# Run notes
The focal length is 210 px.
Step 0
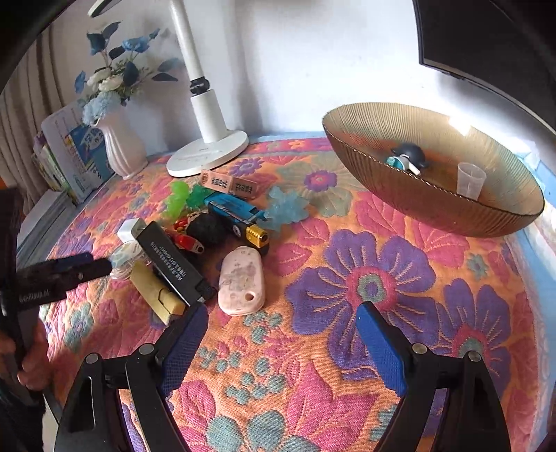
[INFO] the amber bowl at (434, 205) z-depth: 10.7 centimeters
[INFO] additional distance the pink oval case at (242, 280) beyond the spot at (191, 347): 6.3 centimeters
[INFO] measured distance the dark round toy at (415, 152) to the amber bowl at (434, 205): 15.7 centimeters
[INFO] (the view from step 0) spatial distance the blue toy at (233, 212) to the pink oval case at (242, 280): 7.1 centimeters
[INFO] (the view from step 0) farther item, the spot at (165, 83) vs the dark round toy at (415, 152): the spot at (165, 83)
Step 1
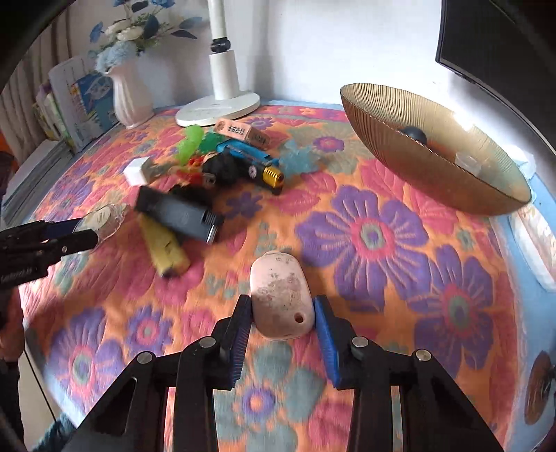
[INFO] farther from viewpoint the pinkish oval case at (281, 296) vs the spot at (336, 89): the spot at (336, 89)
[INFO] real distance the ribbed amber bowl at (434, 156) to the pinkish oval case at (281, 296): 13.8 centimeters
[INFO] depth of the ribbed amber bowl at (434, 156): 11.0 centimeters
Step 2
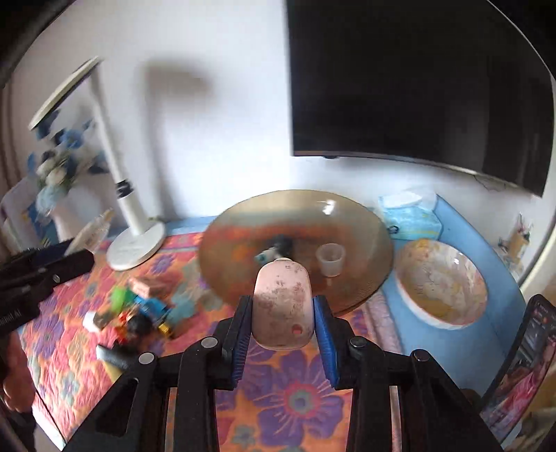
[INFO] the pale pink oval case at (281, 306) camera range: 11.7 centimeters
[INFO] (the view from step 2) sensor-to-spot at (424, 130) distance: 26.7 centimeters
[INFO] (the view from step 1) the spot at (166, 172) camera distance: 21.4 centimeters
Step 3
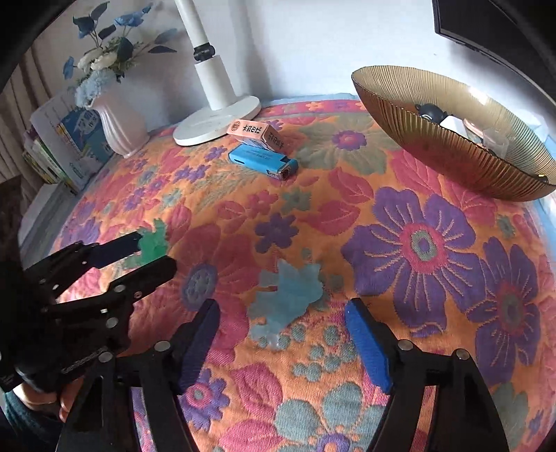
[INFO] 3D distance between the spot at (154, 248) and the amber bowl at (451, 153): 23.3 centimeters
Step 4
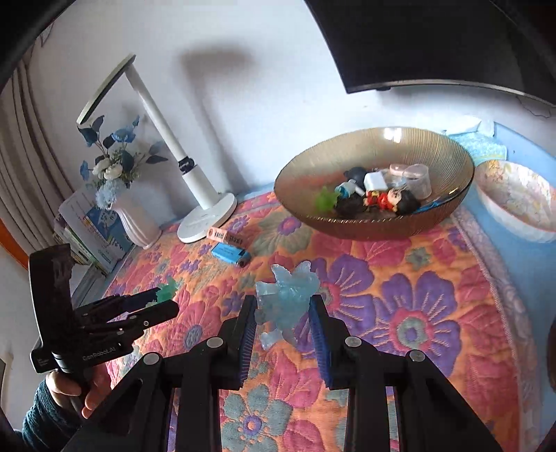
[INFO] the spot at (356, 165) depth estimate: 34.4 centimeters
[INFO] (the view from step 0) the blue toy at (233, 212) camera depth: 19.1 centimeters
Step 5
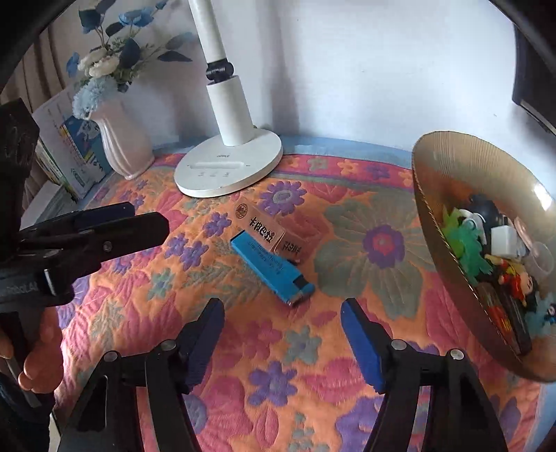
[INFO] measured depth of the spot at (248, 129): 27.1 centimeters
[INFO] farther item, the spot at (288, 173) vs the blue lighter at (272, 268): the spot at (288, 173)
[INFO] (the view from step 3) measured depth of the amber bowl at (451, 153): 9.9 centimeters
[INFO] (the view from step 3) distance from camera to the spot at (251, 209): 17.5 centimeters
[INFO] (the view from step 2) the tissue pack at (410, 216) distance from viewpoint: 35.9 centimeters
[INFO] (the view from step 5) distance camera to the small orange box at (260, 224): 15.1 centimeters
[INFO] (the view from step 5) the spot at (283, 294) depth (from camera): 14.7 centimeters
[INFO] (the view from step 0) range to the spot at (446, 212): 10.5 centimeters
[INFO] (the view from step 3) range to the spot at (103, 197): 27.1 centimeters
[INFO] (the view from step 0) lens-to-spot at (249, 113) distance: 37.8 centimeters
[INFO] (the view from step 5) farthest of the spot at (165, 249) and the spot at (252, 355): the spot at (165, 249)
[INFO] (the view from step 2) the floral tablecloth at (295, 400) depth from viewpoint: 18.4 centimeters
